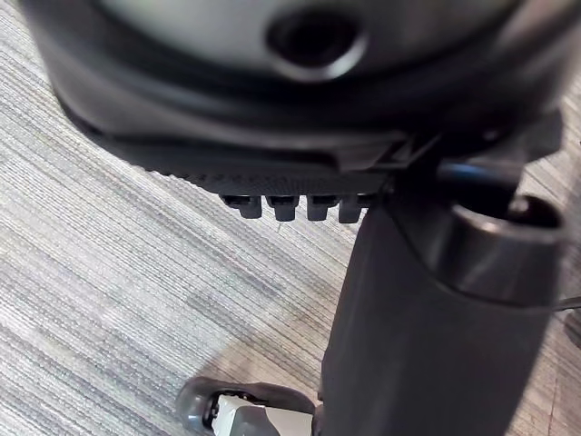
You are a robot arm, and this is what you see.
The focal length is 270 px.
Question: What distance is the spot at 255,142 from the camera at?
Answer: 53 mm

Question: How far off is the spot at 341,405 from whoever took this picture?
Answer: 65 mm

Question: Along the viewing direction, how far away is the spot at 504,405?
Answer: 43 mm

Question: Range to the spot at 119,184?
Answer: 382 mm

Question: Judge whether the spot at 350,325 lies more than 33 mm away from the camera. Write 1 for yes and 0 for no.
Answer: 1

